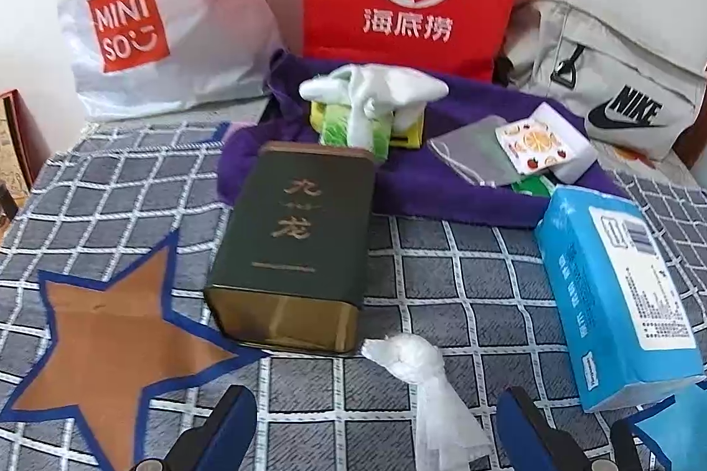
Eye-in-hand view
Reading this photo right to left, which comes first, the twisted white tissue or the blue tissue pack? the blue tissue pack
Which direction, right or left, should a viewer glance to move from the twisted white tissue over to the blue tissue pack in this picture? right
